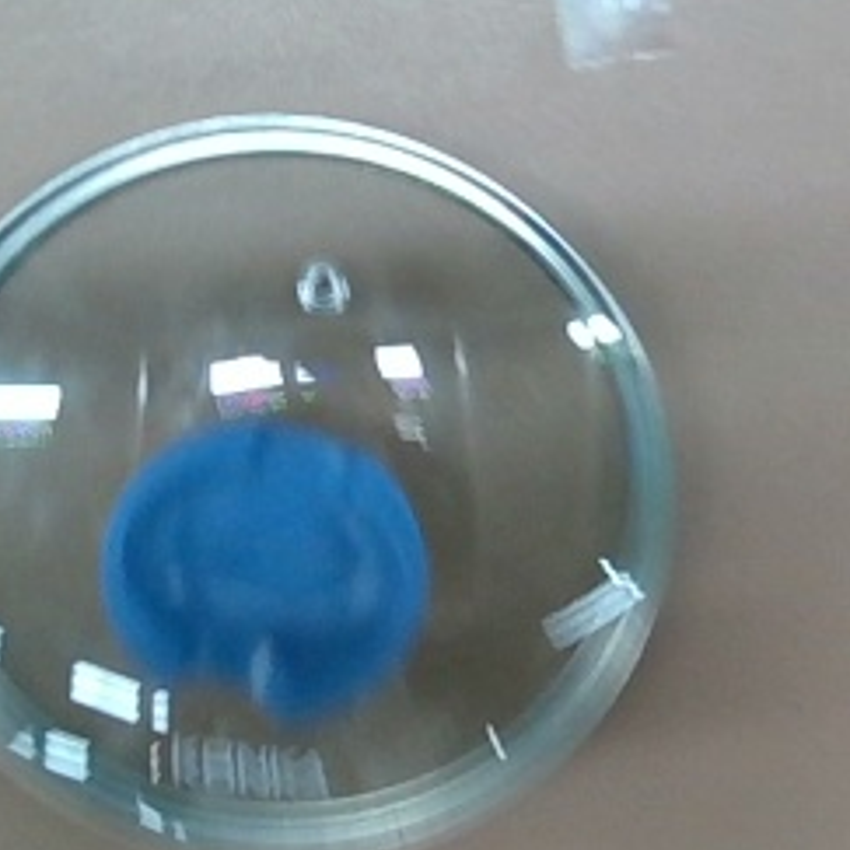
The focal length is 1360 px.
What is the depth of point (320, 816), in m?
0.326
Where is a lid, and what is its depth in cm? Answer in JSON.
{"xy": [281, 589], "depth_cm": 25.9}
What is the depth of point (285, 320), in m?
0.301
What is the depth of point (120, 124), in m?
0.290
